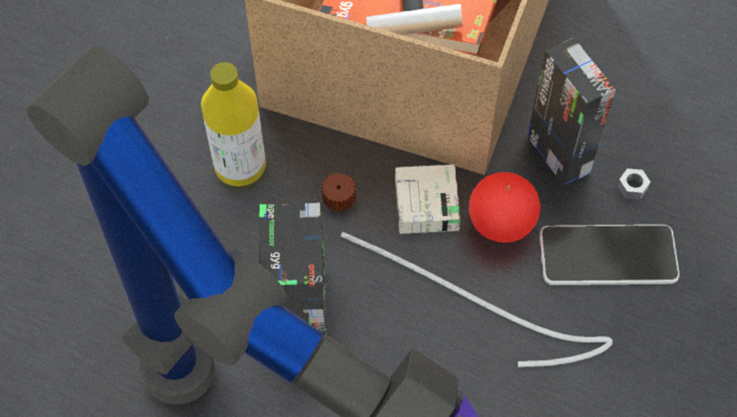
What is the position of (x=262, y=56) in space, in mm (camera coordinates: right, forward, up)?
(-126, 1438, 181)

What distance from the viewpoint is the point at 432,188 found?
144.2cm

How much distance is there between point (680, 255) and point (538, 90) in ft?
0.850

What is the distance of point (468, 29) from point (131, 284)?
536 mm

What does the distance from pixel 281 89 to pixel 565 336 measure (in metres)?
0.456

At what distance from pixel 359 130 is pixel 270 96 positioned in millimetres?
119

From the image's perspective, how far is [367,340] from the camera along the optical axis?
137.7 cm

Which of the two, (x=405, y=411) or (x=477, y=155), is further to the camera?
(x=477, y=155)

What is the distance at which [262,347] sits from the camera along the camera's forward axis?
919 millimetres

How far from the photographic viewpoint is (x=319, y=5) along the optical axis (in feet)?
5.300

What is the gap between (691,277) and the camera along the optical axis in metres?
1.416

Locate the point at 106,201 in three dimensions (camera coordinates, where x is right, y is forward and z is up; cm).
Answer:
(-21.2, 97.4, 0.5)

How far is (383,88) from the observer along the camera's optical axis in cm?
140.5

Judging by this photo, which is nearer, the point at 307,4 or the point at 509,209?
the point at 509,209

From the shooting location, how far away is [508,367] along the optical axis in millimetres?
1360

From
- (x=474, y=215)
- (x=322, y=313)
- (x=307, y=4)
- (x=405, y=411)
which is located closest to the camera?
(x=405, y=411)

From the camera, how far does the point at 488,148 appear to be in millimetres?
1434
